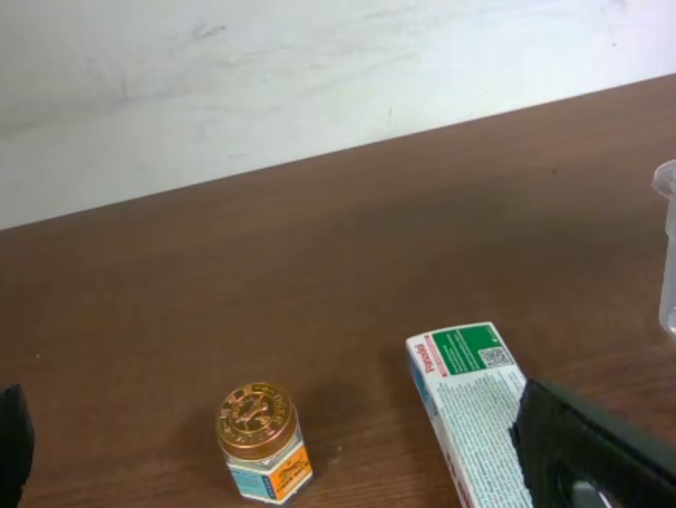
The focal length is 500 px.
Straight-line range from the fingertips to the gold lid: 6.1 in.
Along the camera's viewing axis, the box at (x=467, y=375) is 10.4 in out.
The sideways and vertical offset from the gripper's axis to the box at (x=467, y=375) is 3.9 in to the right and 4.4 in down.
